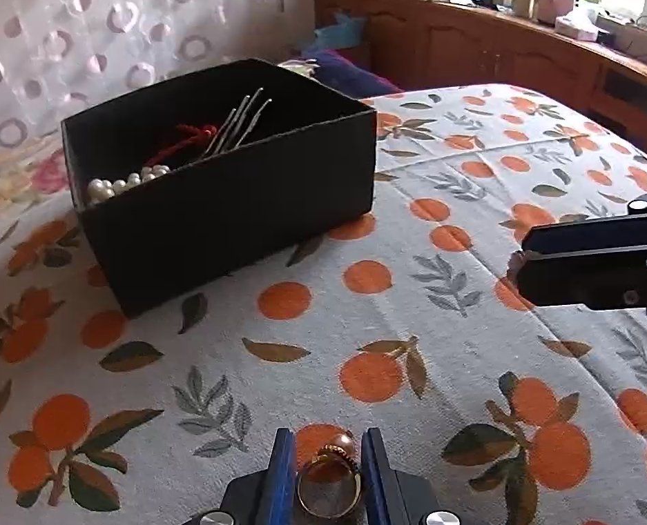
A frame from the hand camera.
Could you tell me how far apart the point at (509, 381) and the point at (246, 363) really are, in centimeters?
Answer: 9.7 cm
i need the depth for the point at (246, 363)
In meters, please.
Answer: 0.148 m
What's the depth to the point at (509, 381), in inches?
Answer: 5.5 in
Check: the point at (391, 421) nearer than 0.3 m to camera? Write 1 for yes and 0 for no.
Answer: 1
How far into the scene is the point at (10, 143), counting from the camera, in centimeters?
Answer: 150.6 cm
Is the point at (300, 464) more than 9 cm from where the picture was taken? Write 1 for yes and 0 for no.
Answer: 1
